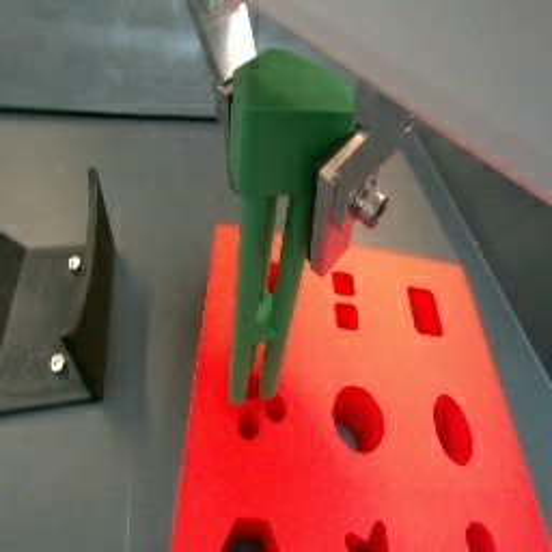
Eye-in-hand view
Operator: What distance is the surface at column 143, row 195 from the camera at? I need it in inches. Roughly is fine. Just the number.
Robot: 15
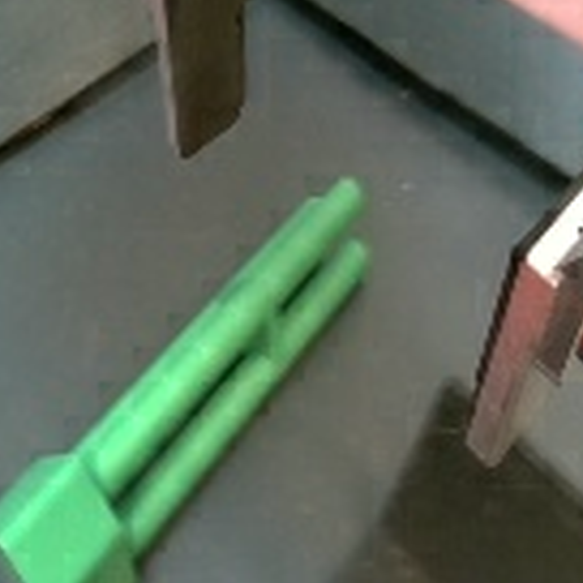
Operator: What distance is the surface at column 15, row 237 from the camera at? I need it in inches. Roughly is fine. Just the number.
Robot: 11
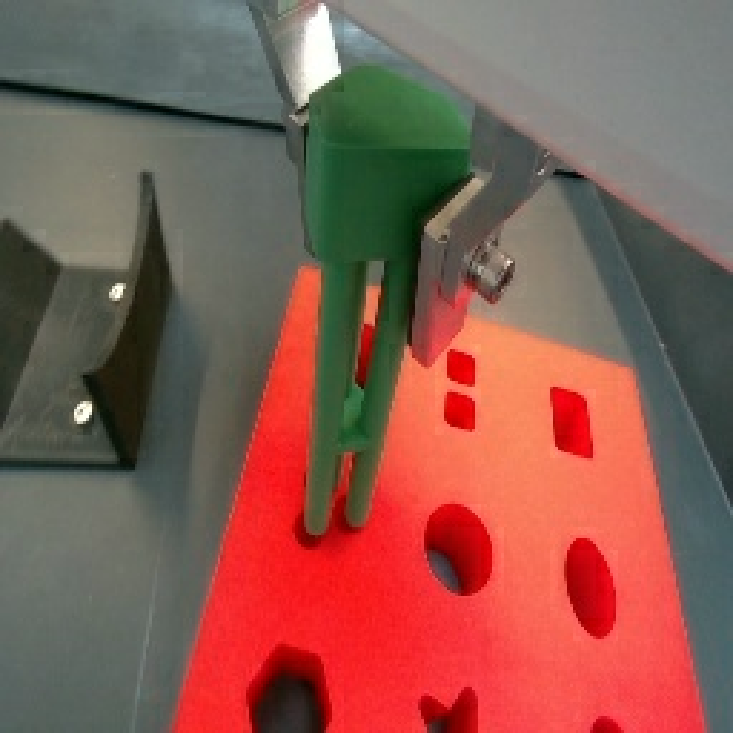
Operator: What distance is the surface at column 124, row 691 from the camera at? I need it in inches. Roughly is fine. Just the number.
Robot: 9
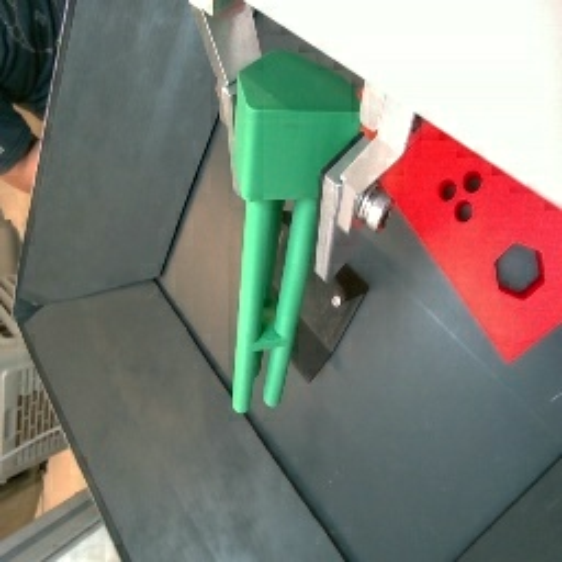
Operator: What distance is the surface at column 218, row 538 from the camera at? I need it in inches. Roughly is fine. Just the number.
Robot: 17
